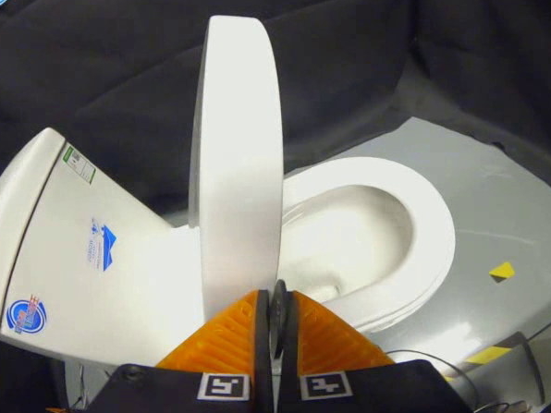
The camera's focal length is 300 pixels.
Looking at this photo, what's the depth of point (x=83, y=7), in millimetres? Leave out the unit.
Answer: 448
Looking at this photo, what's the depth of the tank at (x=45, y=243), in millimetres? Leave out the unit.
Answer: 274
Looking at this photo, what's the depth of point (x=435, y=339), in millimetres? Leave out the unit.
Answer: 597
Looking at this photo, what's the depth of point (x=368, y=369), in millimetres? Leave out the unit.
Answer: 75
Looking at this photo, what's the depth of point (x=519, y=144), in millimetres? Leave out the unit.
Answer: 834
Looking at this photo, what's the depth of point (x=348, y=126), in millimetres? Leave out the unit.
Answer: 1080
